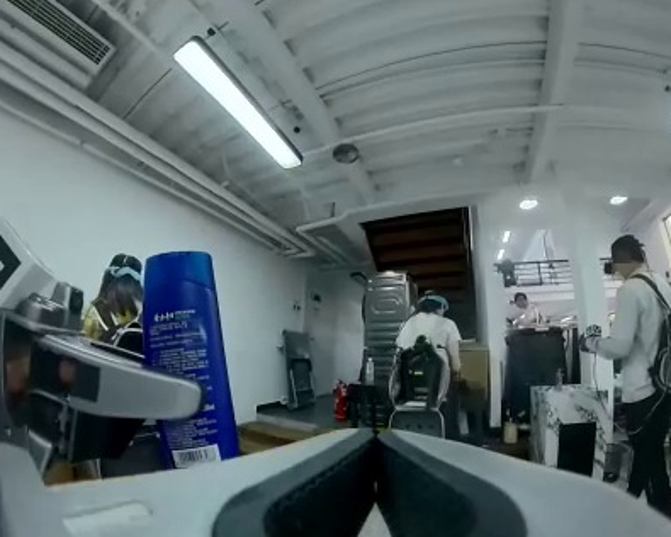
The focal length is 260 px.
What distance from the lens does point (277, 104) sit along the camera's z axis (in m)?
1.90

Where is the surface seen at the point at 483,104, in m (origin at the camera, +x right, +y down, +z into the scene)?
(1.068, -1.304, 1.631)

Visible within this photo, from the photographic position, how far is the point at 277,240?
3658 mm

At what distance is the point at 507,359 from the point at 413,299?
1.16 metres

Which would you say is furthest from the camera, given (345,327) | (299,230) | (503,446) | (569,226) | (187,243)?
(345,327)

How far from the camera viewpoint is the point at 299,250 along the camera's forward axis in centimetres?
381.5

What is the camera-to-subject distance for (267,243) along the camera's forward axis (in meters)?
3.69

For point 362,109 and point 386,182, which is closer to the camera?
point 362,109

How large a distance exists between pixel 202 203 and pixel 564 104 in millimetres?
3333

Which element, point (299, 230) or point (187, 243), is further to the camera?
point (299, 230)

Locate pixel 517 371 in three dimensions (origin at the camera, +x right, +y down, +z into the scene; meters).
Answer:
(1.643, 0.907, 1.835)

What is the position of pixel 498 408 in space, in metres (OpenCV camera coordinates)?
(1.417, 1.215, 1.742)

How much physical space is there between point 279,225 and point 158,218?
1515mm

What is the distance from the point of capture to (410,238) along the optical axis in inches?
125.03

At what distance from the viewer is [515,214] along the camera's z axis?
2.36 meters

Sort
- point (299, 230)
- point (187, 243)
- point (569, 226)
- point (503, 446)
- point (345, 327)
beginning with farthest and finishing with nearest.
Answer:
point (345, 327), point (299, 230), point (187, 243), point (569, 226), point (503, 446)

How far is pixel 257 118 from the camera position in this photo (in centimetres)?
165.3

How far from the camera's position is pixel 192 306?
163 mm

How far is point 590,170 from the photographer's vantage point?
1.80 meters

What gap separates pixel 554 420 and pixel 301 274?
3858 millimetres

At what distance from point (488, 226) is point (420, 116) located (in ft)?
4.31

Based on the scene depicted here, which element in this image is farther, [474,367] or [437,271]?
[437,271]

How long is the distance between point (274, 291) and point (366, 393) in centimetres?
222.5
